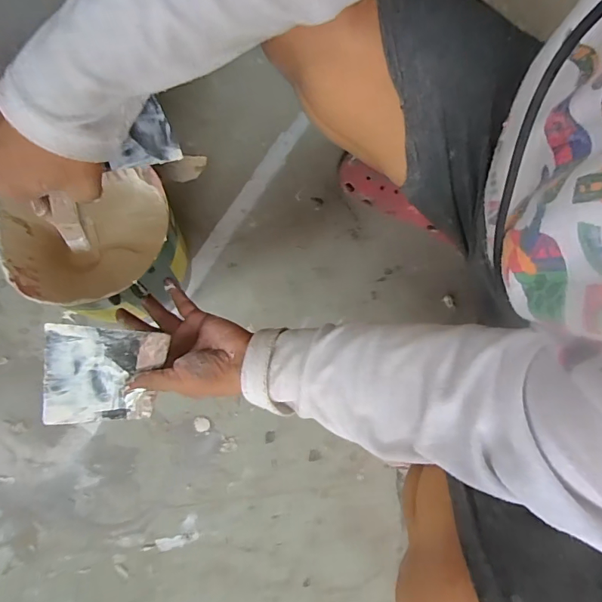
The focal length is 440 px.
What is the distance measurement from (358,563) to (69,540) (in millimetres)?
378

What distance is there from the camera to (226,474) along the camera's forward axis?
1.932ft

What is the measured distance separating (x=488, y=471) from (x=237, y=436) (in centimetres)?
39.4

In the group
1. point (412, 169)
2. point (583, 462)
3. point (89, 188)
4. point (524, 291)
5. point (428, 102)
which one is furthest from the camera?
point (412, 169)

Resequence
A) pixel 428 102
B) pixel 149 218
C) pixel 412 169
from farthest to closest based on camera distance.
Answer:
1. pixel 149 218
2. pixel 412 169
3. pixel 428 102

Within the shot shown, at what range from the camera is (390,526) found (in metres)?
0.595

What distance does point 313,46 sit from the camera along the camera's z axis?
1.161 feet

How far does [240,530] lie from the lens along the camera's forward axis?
582mm

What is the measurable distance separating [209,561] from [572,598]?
468mm

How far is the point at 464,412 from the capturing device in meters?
0.287

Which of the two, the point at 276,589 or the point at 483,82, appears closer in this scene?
the point at 483,82

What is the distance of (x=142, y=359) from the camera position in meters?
0.405

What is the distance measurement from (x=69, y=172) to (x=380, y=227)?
445mm

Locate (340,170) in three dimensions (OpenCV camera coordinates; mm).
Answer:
(59, -196, 656)

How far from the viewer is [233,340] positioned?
15.95 inches

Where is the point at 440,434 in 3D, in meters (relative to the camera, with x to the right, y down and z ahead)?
(0.094, 0.090, 0.294)

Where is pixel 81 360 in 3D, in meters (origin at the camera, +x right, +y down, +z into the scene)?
(-0.195, 0.053, 0.388)

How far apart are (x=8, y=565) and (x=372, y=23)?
72.7 cm

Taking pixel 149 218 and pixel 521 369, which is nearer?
pixel 521 369

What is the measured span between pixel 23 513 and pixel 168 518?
0.601 ft

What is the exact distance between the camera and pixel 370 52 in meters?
0.354

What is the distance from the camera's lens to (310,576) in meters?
0.585

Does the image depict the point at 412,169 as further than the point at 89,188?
Yes
